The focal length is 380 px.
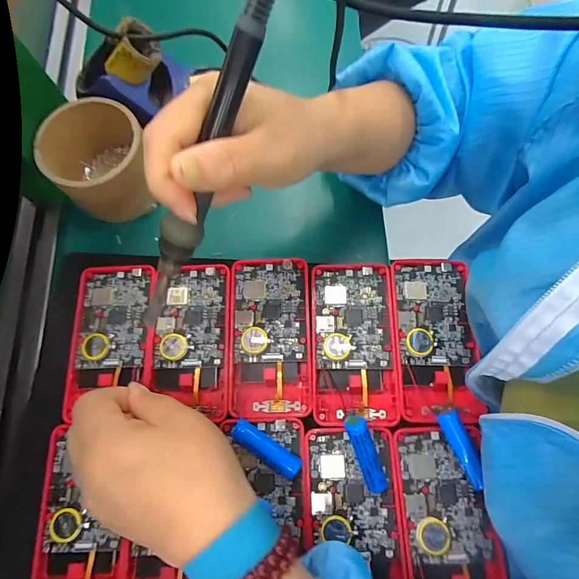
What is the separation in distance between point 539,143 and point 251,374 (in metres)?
0.250

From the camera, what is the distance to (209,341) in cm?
29.6

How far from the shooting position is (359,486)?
262mm

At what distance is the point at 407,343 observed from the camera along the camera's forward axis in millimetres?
285

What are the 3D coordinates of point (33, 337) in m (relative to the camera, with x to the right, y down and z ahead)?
(-0.230, 0.043, 0.339)

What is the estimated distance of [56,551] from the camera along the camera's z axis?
258mm

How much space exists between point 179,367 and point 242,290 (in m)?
0.078

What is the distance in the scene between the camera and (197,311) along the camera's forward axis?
0.304m

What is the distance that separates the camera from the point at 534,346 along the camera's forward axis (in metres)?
0.176

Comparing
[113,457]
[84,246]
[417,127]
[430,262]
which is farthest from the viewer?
[84,246]

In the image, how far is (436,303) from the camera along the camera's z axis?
0.974 ft

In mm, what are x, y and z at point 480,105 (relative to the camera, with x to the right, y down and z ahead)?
(133, -128, 263)

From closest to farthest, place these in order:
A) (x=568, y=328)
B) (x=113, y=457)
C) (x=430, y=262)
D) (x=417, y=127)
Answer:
(x=568, y=328) < (x=113, y=457) < (x=417, y=127) < (x=430, y=262)

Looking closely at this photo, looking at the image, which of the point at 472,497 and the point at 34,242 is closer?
the point at 472,497

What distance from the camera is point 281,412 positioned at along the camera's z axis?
0.278 meters

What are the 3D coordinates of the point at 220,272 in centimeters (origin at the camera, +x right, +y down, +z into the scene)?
(-5.7, -1.4, 31.1)

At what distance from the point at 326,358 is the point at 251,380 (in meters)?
0.060

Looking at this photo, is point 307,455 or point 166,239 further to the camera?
point 307,455

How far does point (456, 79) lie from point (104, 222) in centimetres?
31.2

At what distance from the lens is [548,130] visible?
23.2 cm

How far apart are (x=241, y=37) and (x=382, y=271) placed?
198 millimetres

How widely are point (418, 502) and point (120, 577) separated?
0.209 meters

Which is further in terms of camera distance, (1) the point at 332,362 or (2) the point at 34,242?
(2) the point at 34,242
